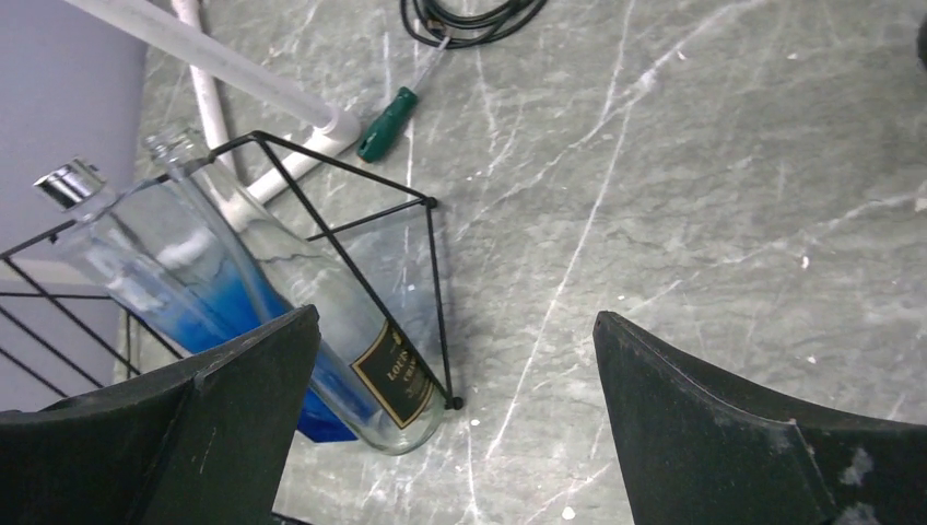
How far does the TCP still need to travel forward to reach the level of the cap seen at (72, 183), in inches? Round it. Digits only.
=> 5
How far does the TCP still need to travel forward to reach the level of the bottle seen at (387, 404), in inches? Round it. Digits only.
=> 3
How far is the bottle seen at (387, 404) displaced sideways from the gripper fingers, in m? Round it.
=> 0.06 to the left
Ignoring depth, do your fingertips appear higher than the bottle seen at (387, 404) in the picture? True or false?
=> True.
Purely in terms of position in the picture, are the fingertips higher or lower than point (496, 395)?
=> Higher.
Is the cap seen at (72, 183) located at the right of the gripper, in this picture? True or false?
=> False.
